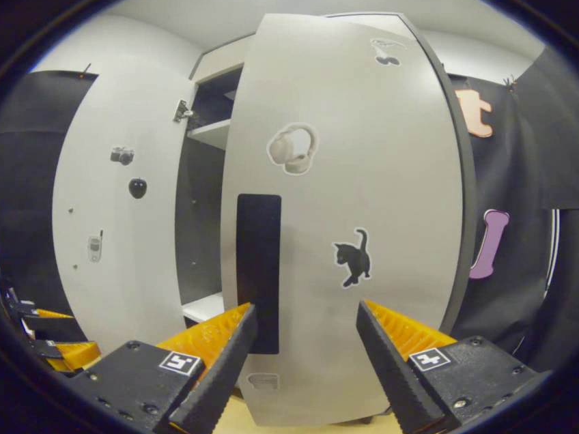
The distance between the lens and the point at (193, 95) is 382mm.
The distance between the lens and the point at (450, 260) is 183mm.
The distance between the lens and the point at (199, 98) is 400mm.
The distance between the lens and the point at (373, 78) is 204mm.
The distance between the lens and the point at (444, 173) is 187mm.
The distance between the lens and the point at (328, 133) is 214mm.
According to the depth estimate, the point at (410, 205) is 197mm from the camera.
